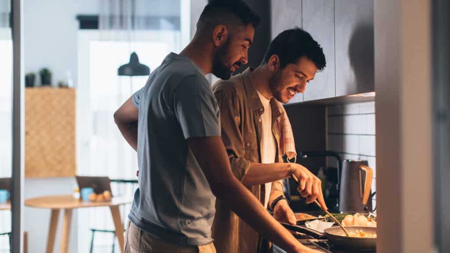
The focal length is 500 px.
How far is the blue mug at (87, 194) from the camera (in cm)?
454.7
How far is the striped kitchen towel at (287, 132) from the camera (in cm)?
213.7
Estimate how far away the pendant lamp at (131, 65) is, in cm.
433.2
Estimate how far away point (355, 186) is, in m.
2.209
